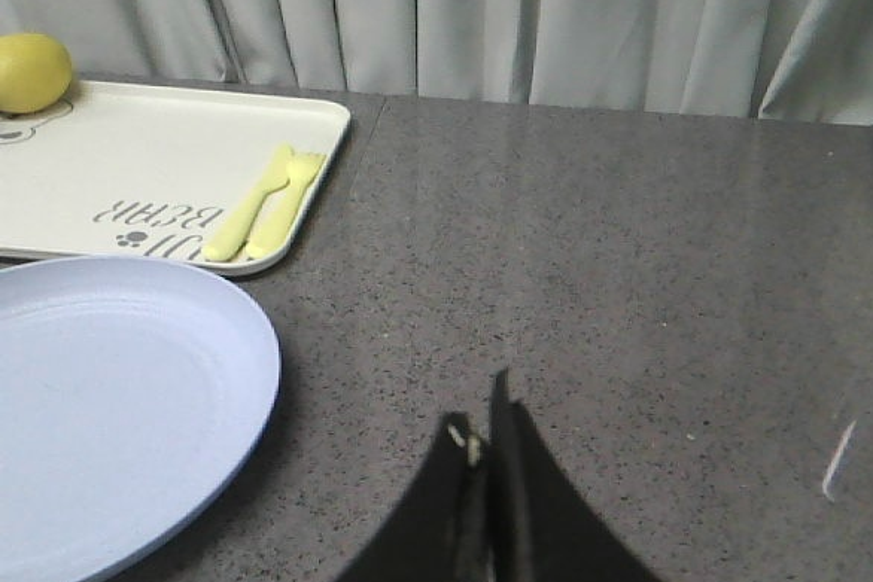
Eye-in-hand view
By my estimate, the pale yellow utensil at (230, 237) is 50.3 centimeters from the camera.
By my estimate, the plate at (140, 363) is 40.6 centimeters from the camera.
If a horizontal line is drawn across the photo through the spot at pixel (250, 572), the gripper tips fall above it.
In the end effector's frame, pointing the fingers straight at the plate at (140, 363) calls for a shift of 18.7 centimeters to the left and 12.2 centimeters down.
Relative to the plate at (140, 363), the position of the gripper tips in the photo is lower.
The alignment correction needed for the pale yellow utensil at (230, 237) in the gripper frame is 17.1 centimeters to the left and 8.7 centimeters down.
